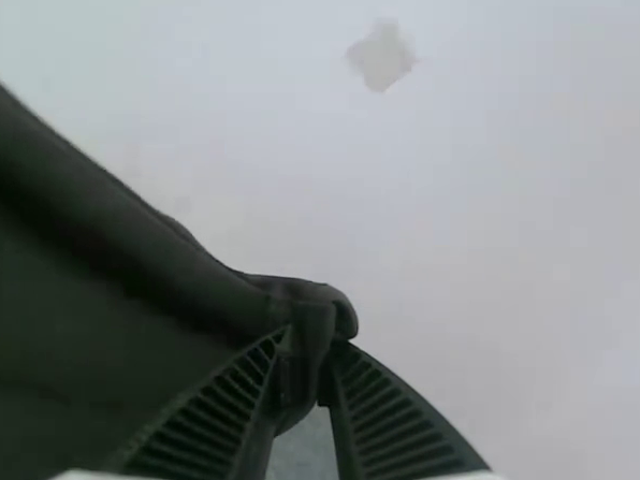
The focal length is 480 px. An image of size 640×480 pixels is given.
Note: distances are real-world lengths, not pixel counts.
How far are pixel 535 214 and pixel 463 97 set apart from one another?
0.134 m

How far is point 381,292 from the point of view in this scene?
0.498 meters

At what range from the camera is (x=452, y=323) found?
0.484 m

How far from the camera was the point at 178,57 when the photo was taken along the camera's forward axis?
0.533m

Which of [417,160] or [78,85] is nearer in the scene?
[417,160]

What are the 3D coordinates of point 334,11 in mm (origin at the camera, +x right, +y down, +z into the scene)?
(15, -230, 491)

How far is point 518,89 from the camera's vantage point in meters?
0.455

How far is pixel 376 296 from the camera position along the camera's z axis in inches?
19.66

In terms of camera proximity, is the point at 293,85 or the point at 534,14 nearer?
the point at 534,14

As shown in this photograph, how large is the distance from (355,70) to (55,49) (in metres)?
0.336

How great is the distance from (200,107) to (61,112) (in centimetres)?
16.5

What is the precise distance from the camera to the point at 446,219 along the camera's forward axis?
48.1 cm

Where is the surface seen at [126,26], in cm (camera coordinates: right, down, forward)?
(-20.9, -23.1, 53.7)

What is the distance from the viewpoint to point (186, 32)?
525 millimetres

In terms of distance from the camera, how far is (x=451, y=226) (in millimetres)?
480

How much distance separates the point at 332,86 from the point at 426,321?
0.853 ft

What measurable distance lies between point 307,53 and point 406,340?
315 millimetres

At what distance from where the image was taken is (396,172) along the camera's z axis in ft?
1.605

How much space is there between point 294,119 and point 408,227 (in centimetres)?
16.3

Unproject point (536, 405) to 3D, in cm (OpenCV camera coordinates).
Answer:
(21.5, 16.5, 47.4)
